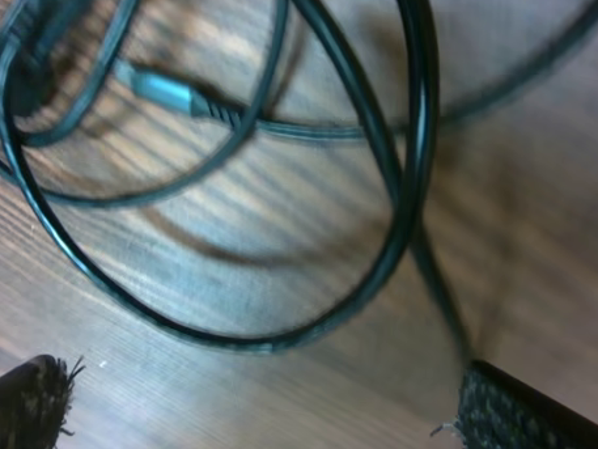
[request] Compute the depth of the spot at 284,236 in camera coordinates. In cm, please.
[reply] around 13.9cm
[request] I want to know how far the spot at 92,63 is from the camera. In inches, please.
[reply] around 5.2in
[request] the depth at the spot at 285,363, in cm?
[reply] around 15.7cm
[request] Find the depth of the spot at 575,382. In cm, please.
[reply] around 13.6cm
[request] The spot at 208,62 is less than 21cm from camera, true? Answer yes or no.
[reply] yes
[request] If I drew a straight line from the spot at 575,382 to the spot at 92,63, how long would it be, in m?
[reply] around 0.182m
